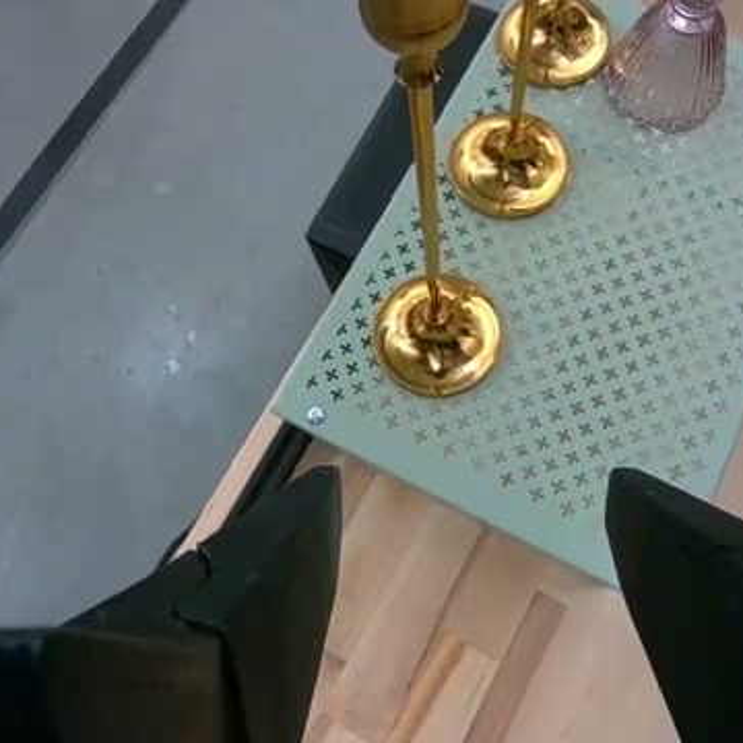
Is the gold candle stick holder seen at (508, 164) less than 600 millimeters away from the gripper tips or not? yes
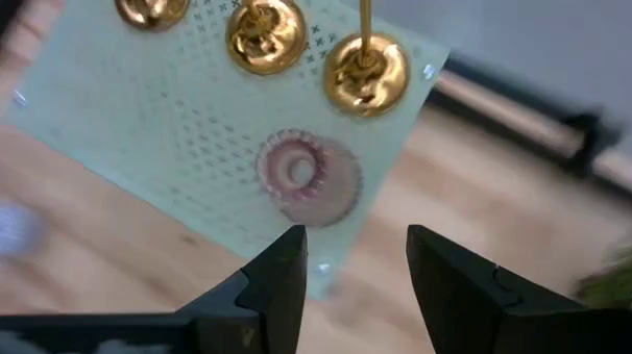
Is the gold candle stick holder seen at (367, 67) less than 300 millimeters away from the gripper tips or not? yes
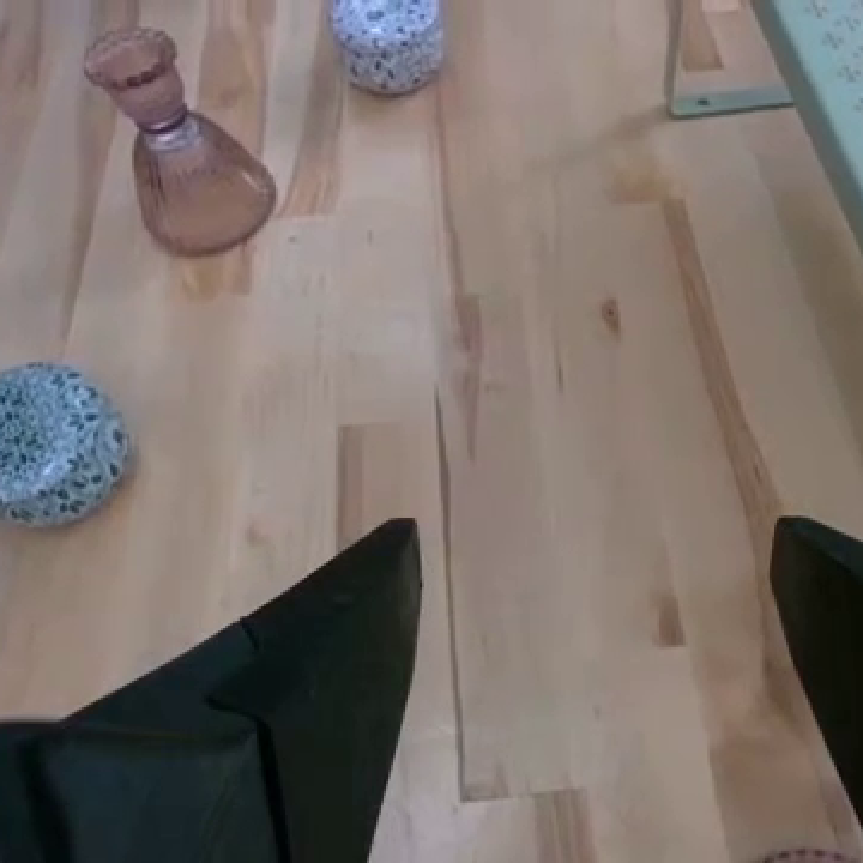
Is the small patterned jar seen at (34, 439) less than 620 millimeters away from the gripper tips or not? yes
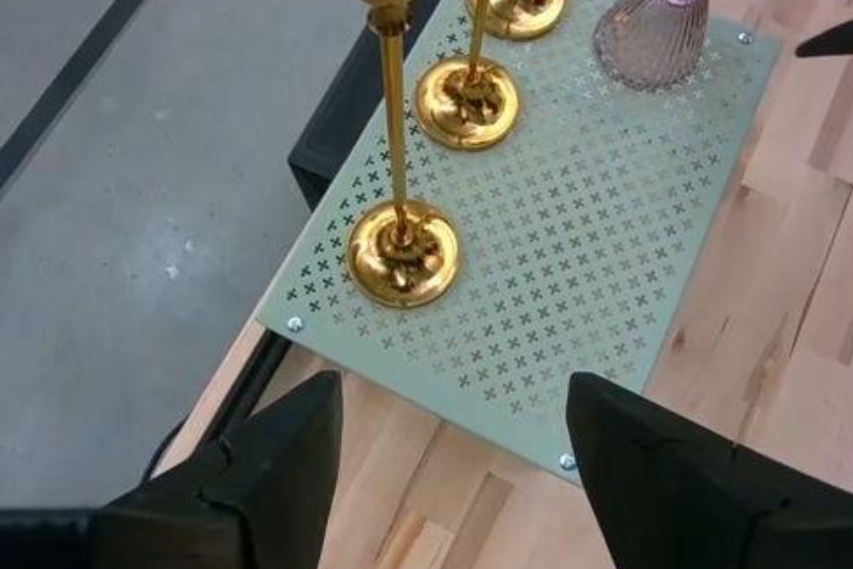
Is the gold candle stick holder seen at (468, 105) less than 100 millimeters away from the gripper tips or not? no
